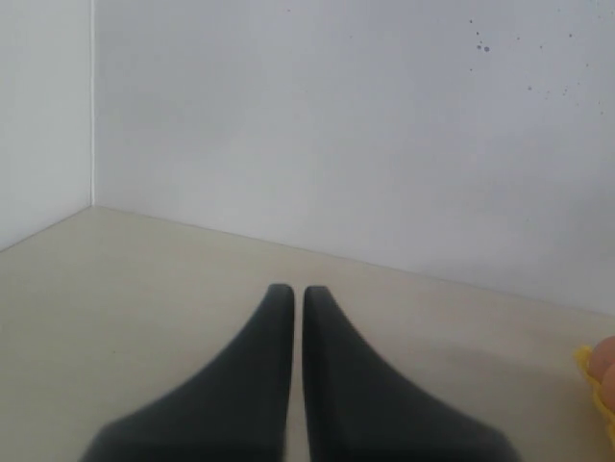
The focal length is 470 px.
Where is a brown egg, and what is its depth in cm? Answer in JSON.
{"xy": [607, 394], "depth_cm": 35.4}
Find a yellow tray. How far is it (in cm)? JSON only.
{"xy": [581, 355], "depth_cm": 43.8}
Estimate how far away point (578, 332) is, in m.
0.501
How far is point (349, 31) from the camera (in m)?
0.487
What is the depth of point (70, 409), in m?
0.304
